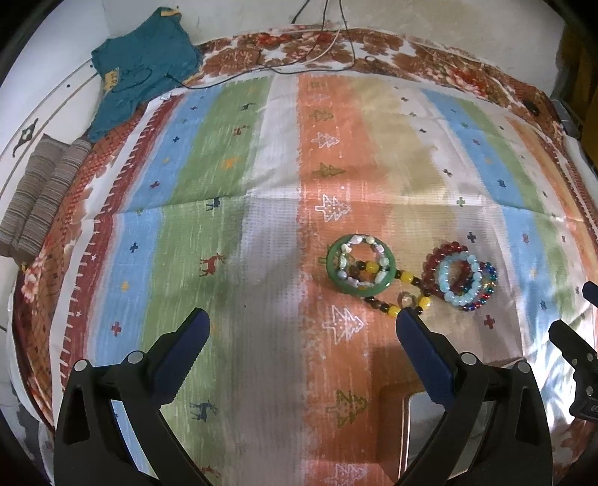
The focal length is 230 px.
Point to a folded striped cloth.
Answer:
[43,197]

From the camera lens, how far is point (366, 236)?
245 mm

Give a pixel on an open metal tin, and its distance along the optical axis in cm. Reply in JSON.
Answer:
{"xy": [418, 422], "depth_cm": 11.8}

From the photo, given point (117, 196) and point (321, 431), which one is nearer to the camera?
point (321, 431)

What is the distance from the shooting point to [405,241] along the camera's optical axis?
0.835ft

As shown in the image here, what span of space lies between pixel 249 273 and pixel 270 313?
0.05 m

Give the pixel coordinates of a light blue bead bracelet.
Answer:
(467, 289)

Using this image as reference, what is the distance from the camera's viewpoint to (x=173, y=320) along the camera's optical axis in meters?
0.21

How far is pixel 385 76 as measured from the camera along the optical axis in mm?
461

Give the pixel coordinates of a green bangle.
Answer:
[332, 272]

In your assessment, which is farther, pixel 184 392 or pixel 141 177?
pixel 141 177

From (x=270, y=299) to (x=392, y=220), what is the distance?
172 millimetres

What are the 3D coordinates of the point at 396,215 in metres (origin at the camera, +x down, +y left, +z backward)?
(-0.039, -0.117, -0.270)

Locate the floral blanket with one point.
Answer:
(467,75)

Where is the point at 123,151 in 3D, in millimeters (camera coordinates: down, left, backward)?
(-210, 398, -362)

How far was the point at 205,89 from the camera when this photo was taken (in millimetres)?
447

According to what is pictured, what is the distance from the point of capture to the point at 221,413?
0.17 metres

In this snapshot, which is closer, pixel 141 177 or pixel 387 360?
pixel 387 360

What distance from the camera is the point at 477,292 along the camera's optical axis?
215mm

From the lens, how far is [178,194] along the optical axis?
291mm

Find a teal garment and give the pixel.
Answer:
(142, 78)

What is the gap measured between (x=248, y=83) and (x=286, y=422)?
62.4cm

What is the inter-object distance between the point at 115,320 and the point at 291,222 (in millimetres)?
262
